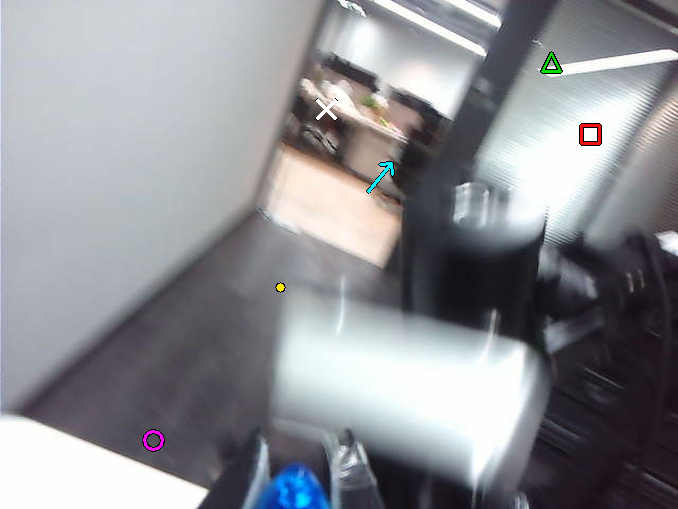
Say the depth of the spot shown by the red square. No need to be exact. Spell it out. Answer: Seven feet
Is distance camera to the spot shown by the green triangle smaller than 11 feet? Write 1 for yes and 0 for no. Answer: 1
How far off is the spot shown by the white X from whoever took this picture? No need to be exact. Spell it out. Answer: Eleven feet
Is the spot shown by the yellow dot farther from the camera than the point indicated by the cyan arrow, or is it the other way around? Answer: The point indicated by the cyan arrow
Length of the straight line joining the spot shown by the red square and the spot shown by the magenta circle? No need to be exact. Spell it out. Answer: Seven feet
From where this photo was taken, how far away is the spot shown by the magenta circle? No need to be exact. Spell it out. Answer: Five feet
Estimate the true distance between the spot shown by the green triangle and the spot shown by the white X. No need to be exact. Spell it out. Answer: Six feet
